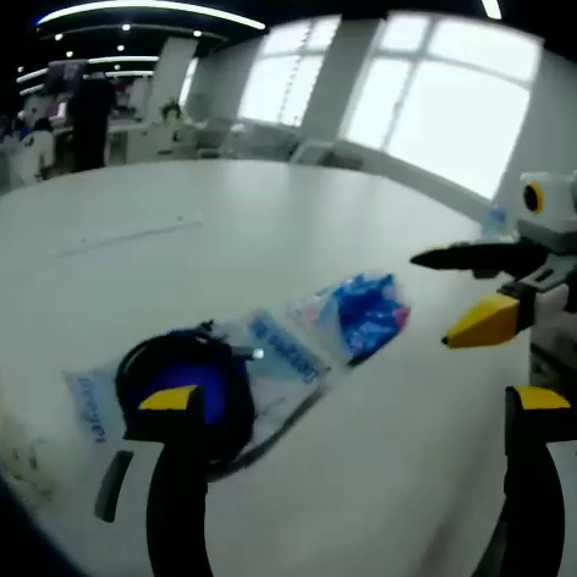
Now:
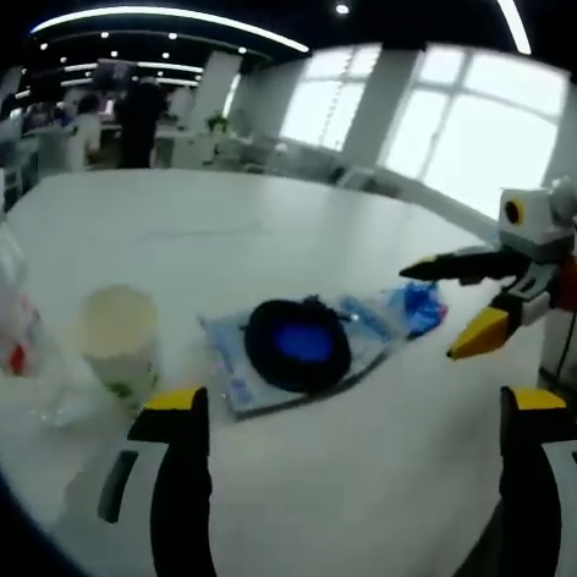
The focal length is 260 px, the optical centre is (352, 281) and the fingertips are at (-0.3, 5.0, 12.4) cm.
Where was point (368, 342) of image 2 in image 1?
[283, 386]
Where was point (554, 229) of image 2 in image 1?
[576, 218]
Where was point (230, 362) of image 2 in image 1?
[102, 433]
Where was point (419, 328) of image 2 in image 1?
[368, 345]
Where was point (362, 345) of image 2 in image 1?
[274, 392]
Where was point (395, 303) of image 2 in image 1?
[328, 317]
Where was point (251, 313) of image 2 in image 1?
[122, 360]
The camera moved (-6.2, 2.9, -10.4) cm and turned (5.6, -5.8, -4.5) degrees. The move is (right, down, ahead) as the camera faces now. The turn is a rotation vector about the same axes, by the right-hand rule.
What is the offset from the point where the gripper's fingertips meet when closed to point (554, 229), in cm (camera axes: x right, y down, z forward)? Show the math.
Same point in image 1: (576, 218)
Lens distortion: significant, but it mostly cancels in the depth
Without the rotation = (576, 218) rotated by (-5.6, 5.8, 4.5) degrees = (626, 260)
Parallax in x = 626 - 554 = 72 px
Pixels from centre = 626 - 352 = 274 px
Depth = (focal length × move right - pixels from centre × move ahead) / parallax = (260 × (-6.2) - 274 × (-10.4)) / 72 = (-1612 - (-2849.6)) / 72 = 1237.6 / 72 = 17.2 cm
Right of the camera ≈ 17.5 cm
Down from the camera ≈ -4.5 cm
From the fingertips = (right, down, depth) - fingertips = (17.5, -4.5, 17.2) - (-0.3, 5.0, 12.4) = (17.8, -9.5, 4.8) cm
Is that point where the fingertips would close? no
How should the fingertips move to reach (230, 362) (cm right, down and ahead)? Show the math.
Same point in image 1: (102, 433)
Lens distortion: too large to triangulate
Depth ≈ 19.9 cm
Right of the camera ≈ -10.5 cm
Down from the camera ≈ 7.0 cm
From the fingertips = (right, down, depth) - fingertips = (-10.5, 7.0, 19.9) - (-0.3, 5.0, 12.4) = (-10.2, 2.0, 7.5) cm
Is that point where the fingertips would close? no
